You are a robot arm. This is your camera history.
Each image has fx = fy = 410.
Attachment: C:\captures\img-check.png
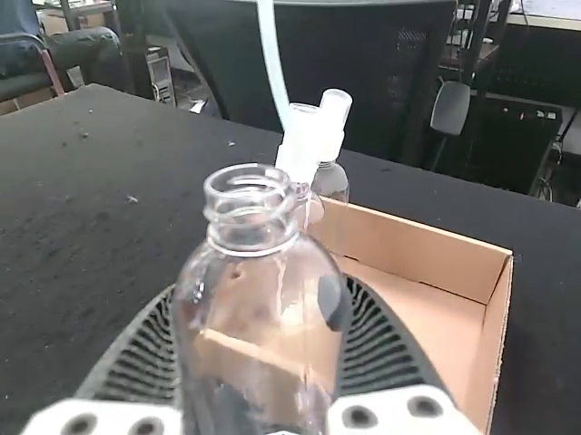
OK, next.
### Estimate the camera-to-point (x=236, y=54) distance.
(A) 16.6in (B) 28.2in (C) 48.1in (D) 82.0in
(B) 28.2in

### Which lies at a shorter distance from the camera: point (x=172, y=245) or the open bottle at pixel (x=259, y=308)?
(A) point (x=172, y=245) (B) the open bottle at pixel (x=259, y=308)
(B) the open bottle at pixel (x=259, y=308)

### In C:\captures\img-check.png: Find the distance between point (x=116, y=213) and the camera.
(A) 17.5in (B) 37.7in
(A) 17.5in

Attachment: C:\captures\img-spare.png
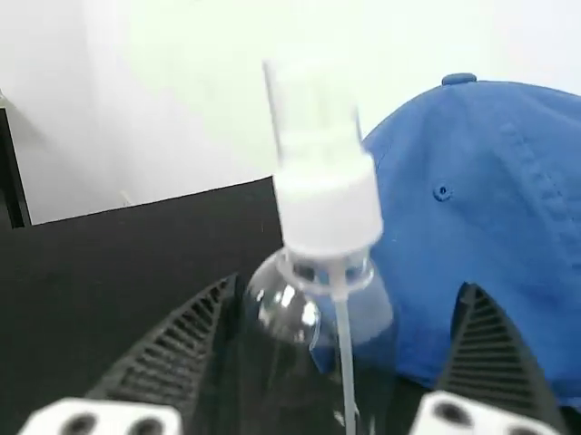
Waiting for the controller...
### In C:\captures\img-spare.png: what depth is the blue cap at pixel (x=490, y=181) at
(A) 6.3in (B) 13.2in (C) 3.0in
(A) 6.3in

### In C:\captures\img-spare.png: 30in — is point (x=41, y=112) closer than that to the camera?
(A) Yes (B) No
(B) No

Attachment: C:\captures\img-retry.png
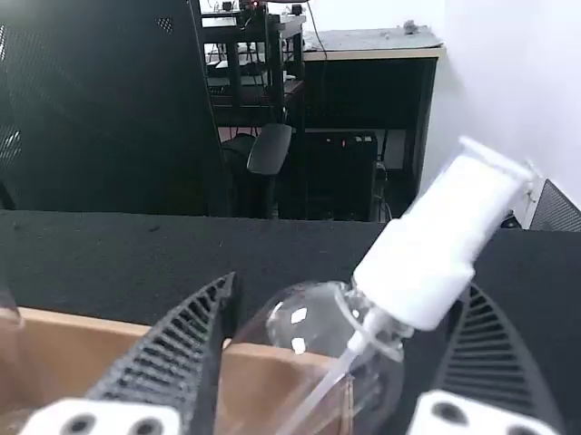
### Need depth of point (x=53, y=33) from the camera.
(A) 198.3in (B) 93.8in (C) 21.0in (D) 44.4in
(C) 21.0in

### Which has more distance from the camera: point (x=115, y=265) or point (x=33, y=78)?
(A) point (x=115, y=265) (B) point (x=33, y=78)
(B) point (x=33, y=78)

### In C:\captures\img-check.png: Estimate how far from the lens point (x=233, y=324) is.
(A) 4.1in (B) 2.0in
(A) 4.1in

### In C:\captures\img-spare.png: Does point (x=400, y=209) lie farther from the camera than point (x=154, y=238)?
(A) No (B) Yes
(A) No

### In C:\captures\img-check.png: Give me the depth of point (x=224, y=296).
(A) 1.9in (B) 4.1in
(B) 4.1in

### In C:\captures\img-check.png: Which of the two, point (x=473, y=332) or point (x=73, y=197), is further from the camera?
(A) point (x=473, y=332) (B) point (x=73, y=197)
(B) point (x=73, y=197)

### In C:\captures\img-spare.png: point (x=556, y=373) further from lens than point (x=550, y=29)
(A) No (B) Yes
(A) No

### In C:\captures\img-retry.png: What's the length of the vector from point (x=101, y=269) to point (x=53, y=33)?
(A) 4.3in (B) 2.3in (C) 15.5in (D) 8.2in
(C) 15.5in

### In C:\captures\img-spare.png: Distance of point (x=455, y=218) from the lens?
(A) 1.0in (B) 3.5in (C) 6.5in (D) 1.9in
(C) 6.5in

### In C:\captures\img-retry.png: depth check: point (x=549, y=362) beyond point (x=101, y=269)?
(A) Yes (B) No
(B) No

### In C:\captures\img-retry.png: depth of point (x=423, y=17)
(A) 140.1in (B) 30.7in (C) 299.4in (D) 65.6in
(D) 65.6in

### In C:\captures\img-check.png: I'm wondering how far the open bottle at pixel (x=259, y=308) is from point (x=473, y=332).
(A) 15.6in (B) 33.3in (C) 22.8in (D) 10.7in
(D) 10.7in

